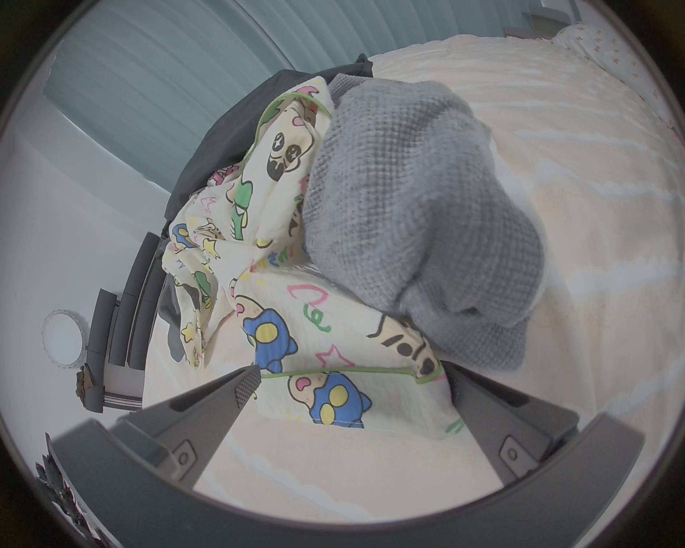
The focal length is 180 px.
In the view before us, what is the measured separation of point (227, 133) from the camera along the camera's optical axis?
0.20 meters

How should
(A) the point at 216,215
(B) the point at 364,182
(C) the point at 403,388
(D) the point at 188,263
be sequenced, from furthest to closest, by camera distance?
(D) the point at 188,263, (A) the point at 216,215, (C) the point at 403,388, (B) the point at 364,182

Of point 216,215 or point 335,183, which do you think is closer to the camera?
point 335,183

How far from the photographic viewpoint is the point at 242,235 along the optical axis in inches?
4.70

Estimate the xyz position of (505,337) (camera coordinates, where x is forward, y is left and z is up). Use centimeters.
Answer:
(6.4, -7.4, -2.9)

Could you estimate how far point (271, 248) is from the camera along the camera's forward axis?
10.1cm

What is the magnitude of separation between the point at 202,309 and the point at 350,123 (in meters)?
0.22

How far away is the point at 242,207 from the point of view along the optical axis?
0.372ft

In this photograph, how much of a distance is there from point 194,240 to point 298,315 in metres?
0.16

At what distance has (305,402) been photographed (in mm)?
103

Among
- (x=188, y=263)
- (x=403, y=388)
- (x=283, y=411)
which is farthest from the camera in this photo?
(x=188, y=263)

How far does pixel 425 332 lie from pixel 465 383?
2.9cm

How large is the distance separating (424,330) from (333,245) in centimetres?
5.4

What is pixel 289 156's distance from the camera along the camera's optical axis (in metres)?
0.09

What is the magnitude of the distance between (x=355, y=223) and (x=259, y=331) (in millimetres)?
89

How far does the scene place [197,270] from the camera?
17.9cm

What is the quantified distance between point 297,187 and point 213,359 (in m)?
0.20

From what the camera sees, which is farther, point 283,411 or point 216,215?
point 216,215

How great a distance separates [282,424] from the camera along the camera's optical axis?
0.11 m

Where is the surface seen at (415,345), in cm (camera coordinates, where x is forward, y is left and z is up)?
(7.3, -3.2, -3.1)

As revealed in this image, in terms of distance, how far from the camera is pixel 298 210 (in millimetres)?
95

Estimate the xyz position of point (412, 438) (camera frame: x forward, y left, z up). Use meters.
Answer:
(0.073, -0.037, -0.087)
